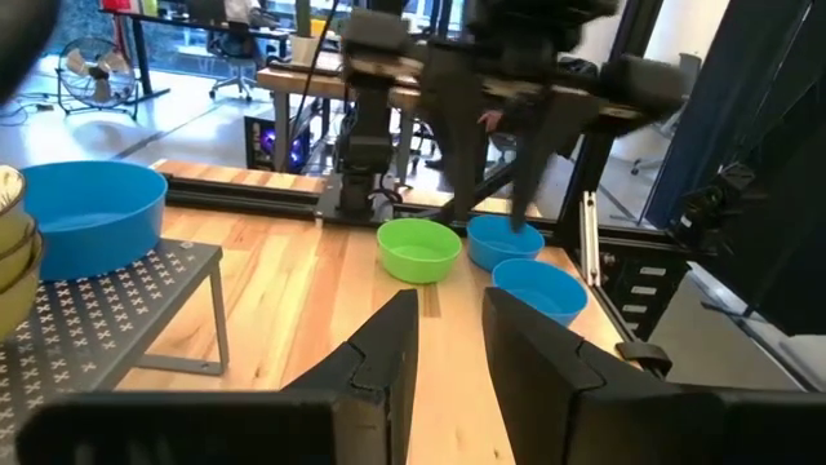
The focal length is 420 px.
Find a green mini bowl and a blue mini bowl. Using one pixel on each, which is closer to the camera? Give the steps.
Green mini bowl: pixel (420, 244), depth ≈ 63.2 cm
Blue mini bowl: pixel (93, 200), depth ≈ 34.1 cm
Comparison: 34.1 < 63.2
Closer to the camera: blue mini bowl
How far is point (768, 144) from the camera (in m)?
0.615
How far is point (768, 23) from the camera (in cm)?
192.4
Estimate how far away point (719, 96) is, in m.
2.160
